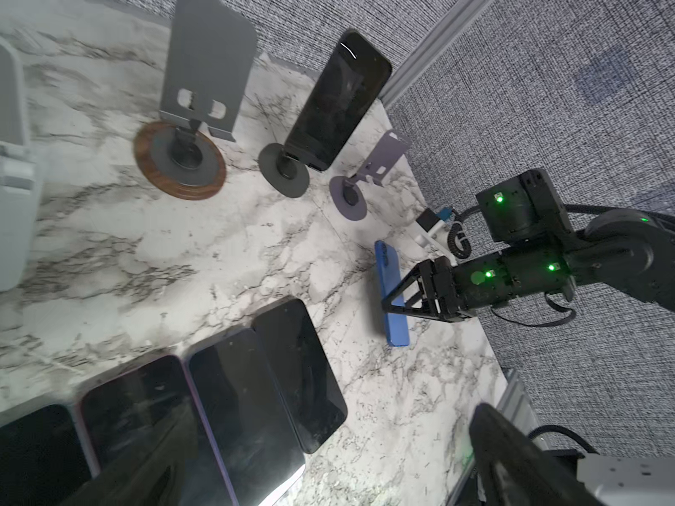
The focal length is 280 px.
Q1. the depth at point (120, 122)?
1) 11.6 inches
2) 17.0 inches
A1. 1)

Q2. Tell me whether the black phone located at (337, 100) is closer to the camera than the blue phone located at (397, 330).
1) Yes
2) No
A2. 1)

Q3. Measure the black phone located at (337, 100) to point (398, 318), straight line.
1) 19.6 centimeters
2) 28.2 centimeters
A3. 2)

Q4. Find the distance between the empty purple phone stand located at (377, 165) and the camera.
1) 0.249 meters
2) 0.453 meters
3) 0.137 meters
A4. 2)

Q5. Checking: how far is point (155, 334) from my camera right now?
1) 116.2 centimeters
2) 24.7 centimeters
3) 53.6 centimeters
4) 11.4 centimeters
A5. 2)

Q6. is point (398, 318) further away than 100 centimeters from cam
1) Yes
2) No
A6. 2)

